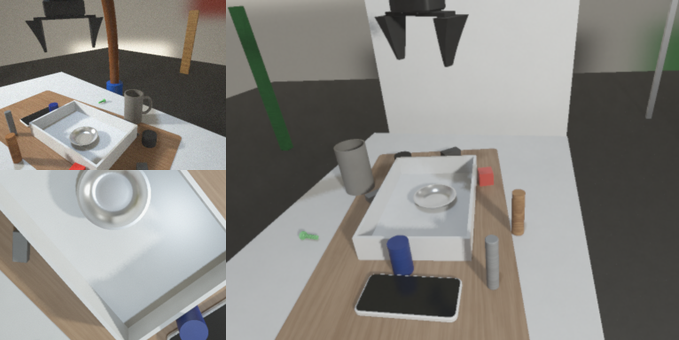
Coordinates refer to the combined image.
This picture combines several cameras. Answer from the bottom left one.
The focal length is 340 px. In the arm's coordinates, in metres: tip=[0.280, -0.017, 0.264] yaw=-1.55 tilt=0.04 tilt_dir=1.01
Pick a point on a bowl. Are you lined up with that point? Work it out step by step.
Bowl: at (113, 193)
Where the gripper would land: (123, 190)
Offset right in the image ≈ -0.012 m
Offset up in the image ≈ -0.002 m
Image right, in the arm's axes = (cos(yaw), sin(yaw)) = (cos(-1.55), sin(-1.55)) = (0.021, -1.000)
Image up, in the arm's axes = (-sin(yaw), cos(yaw)) = (1.000, 0.021)
Move = offset right * image right + offset up * image up = -0.012 * (0.021, -1.000) + (-0.002) * (1.000, 0.021) = (-0.002, 0.012) m
Goal = tip + move = (0.280, -0.017) + (-0.002, 0.012) = (0.278, -0.005) m
Length of the move = sqrt((-0.002)^2 + 0.012^2) = 0.012 m
Lined up (within 0.02 m)? 0.012 < 0.02, so yes
